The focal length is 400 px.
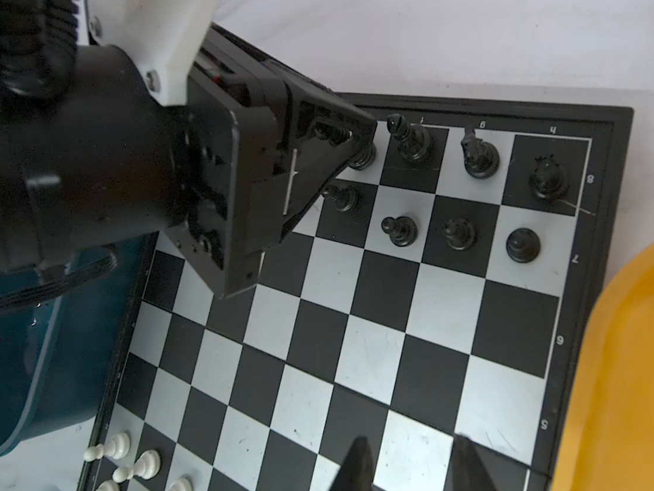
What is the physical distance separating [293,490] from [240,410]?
55 mm

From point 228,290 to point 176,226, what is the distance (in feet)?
0.11

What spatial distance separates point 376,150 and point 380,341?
10.2 centimetres

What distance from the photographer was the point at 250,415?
0.26 metres

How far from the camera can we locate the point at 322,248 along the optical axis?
0.797 ft

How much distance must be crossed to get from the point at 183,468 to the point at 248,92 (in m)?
0.25

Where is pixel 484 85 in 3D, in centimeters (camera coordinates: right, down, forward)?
(9.4, -8.9, 21.8)

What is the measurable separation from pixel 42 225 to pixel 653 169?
234 mm

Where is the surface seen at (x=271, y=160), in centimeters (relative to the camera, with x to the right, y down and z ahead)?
(-1.5, -2.4, 12.3)

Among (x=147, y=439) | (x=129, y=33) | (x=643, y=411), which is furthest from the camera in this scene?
(x=147, y=439)

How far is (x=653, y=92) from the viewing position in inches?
6.53

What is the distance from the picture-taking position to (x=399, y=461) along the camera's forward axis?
198 mm

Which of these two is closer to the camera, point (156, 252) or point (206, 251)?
point (206, 251)

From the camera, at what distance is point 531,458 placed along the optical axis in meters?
0.16

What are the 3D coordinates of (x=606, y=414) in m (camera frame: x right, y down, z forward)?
(0.126, 0.072, 0.159)

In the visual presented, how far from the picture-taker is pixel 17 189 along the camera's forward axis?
4.42 inches

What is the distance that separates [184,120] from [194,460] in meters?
0.22

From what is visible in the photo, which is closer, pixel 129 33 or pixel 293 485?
pixel 129 33

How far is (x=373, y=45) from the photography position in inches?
10.52

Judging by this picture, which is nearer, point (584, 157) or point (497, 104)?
point (584, 157)

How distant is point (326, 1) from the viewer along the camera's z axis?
29.7cm

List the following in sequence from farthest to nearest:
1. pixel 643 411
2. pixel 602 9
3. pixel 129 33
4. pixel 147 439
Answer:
pixel 147 439 > pixel 602 9 > pixel 643 411 > pixel 129 33

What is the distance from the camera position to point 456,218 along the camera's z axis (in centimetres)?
19.2
